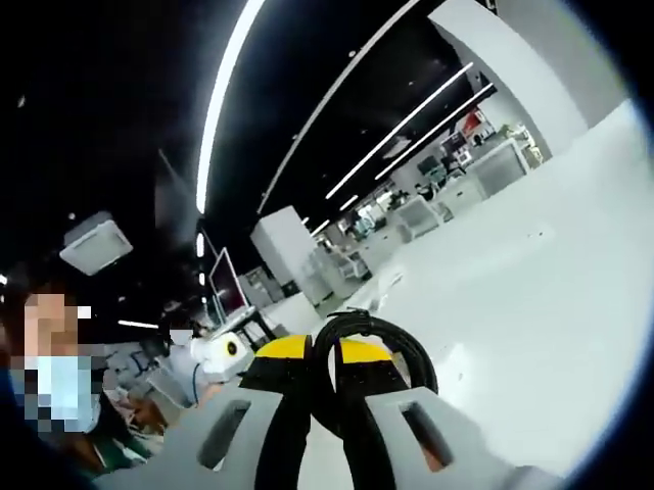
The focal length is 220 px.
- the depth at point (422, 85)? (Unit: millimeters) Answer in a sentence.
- Point (422, 85) is at a depth of 2873 millimeters.
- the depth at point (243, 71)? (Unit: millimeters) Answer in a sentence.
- Point (243, 71) is at a depth of 1557 millimeters.
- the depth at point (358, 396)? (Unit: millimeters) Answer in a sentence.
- Point (358, 396) is at a depth of 62 millimeters.
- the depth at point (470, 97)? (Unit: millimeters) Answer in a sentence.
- Point (470, 97) is at a depth of 3401 millimeters.
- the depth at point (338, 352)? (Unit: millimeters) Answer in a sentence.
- Point (338, 352) is at a depth of 93 millimeters.
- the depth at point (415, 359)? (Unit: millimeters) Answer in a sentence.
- Point (415, 359) is at a depth of 94 millimeters.
